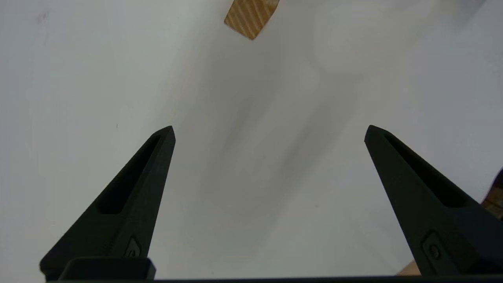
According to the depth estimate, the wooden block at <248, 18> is 16.9 centimeters from the camera.
